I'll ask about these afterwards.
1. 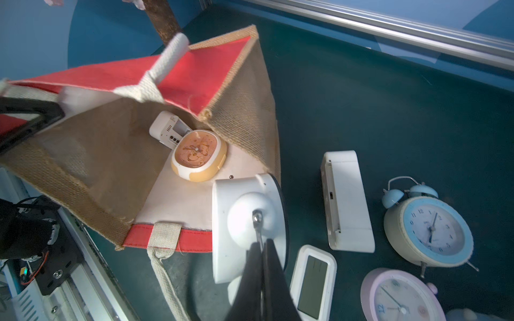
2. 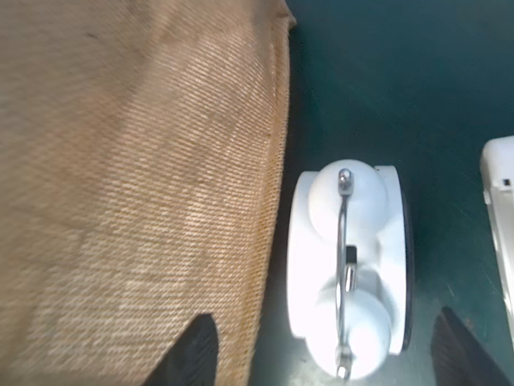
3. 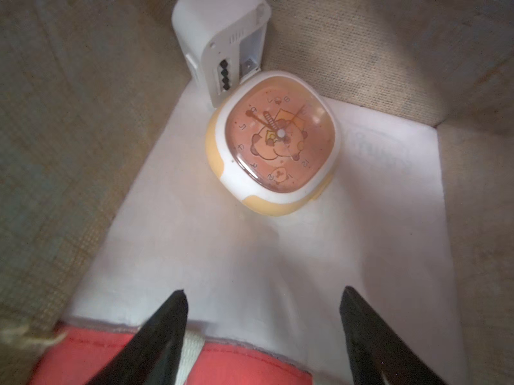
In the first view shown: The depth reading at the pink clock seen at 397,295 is 24.4 cm.
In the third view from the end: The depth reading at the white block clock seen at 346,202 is 26.5 cm.
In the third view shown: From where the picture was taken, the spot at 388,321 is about 16.9 cm away.
